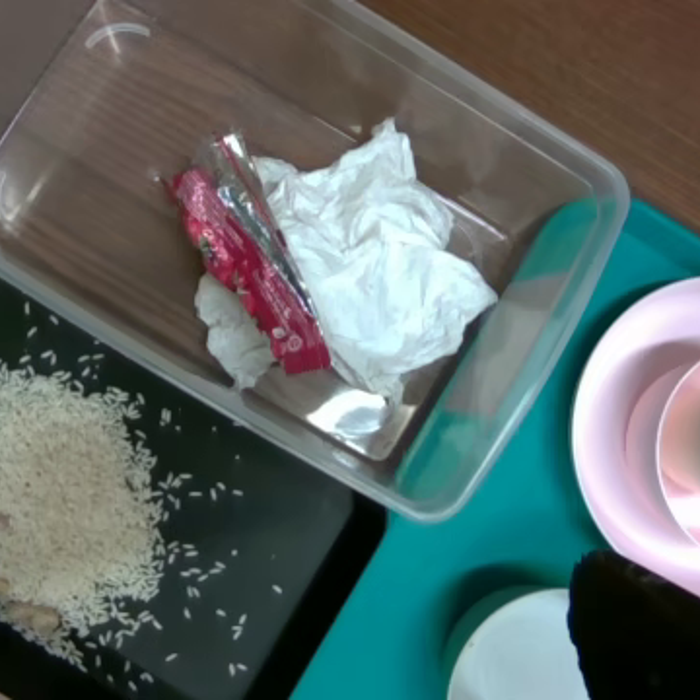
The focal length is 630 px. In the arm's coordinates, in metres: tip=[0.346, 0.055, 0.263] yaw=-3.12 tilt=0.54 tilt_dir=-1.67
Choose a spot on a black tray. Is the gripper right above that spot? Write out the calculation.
Black tray: pixel (302, 527)
Going straight down, the gripper lands at: (235, 447)
Offset right in the image ≈ 0.040 m
Offset up in the image ≈ -0.046 m
Image right, in the arm's axes = (cos(yaw), sin(yaw)) = (cos(-3.12), sin(-3.12)) = (-1.000, -0.022)
Image up, in the arm's axes = (-sin(yaw), cos(yaw)) = (0.022, -1.000)
Move = offset right × image right + offset up × image up = 0.040 × (-1.000, -0.022) + (-0.046) × (0.022, -1.000) = (-0.041, 0.045) m
Goal = tip + move = (0.346, 0.055) + (-0.041, 0.045) = (0.305, 0.100) m
Distance to move = √((-0.041)² + 0.045²) = 0.061 m
Lined up (within 0.02 m)? 0.061 ≥ 0.02, so no
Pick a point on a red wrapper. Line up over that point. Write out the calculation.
Red wrapper: pixel (216, 187)
Going straight down, the gripper lands at: (235, 447)
Offset right in the image ≈ -0.012 m
Offset up in the image ≈ 0.135 m
Image right, in the arm's axes = (cos(yaw), sin(yaw)) = (cos(-3.12), sin(-3.12)) = (-1.000, -0.022)
Image up, in the arm's axes = (-sin(yaw), cos(yaw)) = (0.022, -1.000)
Move = offset right × image right + offset up × image up = -0.012 × (-1.000, -0.022) + 0.135 × (0.022, -1.000) = (0.015, -0.135) m
Goal = tip + move = (0.346, 0.055) + (0.015, -0.135) = (0.361, -0.080) m
Distance to move = √(0.015² + (-0.135)²) = 0.136 m
Lined up before moving (within 0.02 m)? 0.136 ≥ 0.02, so no
